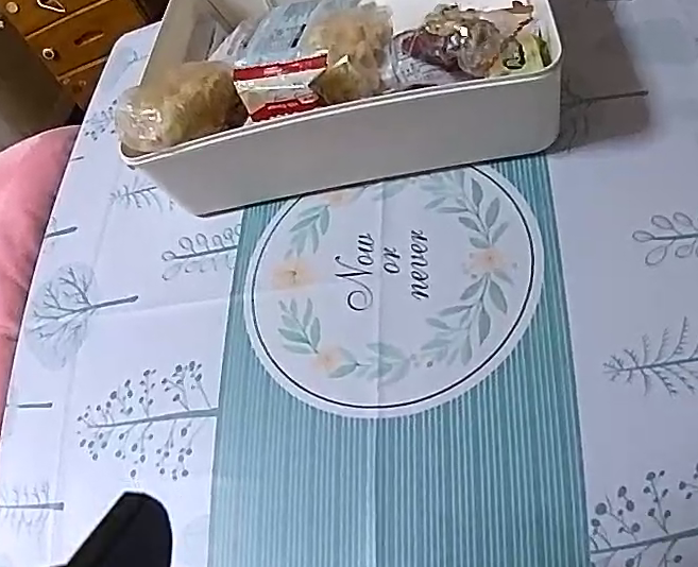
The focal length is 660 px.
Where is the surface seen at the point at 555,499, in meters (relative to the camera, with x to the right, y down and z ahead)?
(0.107, 0.115, 0.320)

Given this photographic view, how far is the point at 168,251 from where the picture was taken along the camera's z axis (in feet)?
1.620

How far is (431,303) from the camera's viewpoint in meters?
0.400

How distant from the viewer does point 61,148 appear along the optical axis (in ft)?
2.807

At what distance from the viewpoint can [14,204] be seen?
79.2 cm

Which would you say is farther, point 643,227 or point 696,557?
point 643,227

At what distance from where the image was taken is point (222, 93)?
0.448m

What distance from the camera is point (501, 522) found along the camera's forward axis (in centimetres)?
32.4

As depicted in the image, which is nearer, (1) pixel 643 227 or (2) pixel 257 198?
(1) pixel 643 227

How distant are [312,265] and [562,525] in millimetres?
232

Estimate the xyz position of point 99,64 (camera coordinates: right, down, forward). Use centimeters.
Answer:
(-62.8, -53.7, 147.2)

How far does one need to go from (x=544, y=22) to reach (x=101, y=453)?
0.419m

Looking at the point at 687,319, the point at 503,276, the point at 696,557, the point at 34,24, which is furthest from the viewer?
the point at 34,24

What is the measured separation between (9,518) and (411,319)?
13.38 inches

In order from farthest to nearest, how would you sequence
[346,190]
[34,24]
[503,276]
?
[34,24]
[346,190]
[503,276]

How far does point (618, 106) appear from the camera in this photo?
16.77 inches

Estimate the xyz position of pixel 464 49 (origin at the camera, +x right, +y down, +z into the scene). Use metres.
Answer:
(0.070, -0.149, 0.391)

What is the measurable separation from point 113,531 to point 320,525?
277 mm

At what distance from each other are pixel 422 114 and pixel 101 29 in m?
1.276

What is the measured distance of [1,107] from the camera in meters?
1.441

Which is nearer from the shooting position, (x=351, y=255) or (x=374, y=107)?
(x=374, y=107)

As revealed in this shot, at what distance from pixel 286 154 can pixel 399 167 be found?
0.078 m

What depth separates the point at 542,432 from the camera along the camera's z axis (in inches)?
13.38
